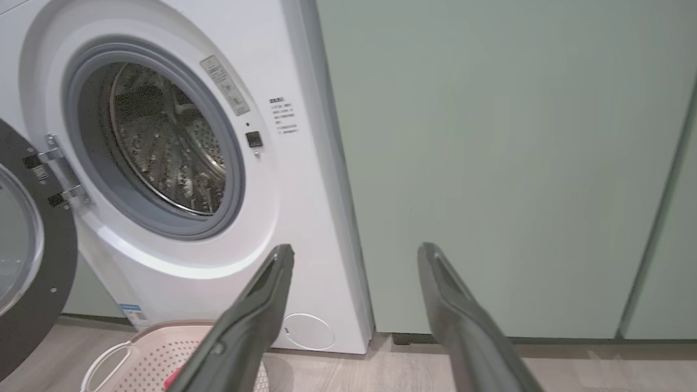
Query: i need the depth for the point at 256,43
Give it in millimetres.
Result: I'd estimate 410 millimetres.
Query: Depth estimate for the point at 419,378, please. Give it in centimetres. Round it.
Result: The depth is 59 centimetres.
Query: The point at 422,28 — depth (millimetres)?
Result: Maybe 378 millimetres.
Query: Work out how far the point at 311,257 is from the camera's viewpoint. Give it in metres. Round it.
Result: 0.54 metres or so.
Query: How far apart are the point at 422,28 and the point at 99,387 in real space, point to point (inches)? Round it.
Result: Close to 31 inches.
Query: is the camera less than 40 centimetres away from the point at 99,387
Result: no
